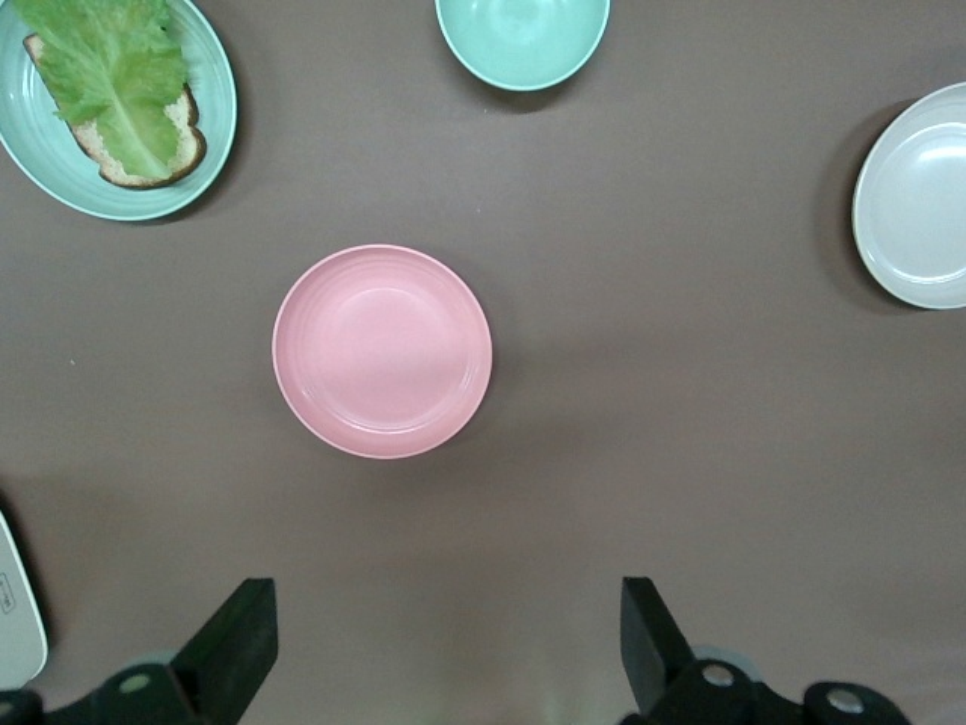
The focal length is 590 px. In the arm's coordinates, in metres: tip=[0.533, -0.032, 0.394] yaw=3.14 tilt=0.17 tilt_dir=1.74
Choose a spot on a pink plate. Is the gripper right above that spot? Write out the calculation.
Pink plate: at (381, 349)
Going straight down, the gripper lands at: (464, 331)
Error right in the image ≈ -0.079 m
Error up in the image ≈ -0.017 m
Image right, in the arm's axes = (cos(yaw), sin(yaw)) = (cos(3.14), sin(3.14)) = (-1.000, 0.002)
Image up, in the arm's axes = (-sin(yaw), cos(yaw)) = (-0.002, -1.000)
Move = error right × image right + error up × image up = -0.079 × (-1.000, 0.002) + (-0.017) × (-0.002, -1.000) = (0.079, 0.017) m
New position = tip + move = (0.533, -0.032) + (0.079, 0.017) = (0.612, -0.015) m
Length of the move = √(0.079² + 0.017²) = 0.081 m
Lined up (within 0.02 m)? 0.081 ≥ 0.02, so no
